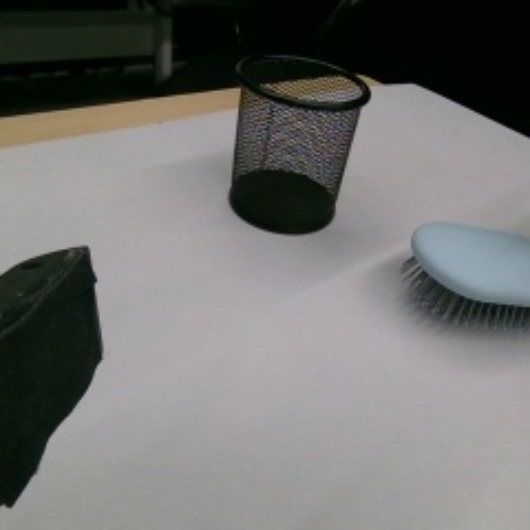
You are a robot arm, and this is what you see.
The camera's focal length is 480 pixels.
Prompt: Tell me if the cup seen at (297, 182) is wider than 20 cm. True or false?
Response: False.

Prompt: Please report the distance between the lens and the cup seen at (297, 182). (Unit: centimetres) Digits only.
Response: 32.1

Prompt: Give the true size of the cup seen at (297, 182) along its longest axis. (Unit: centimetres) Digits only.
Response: 12.9

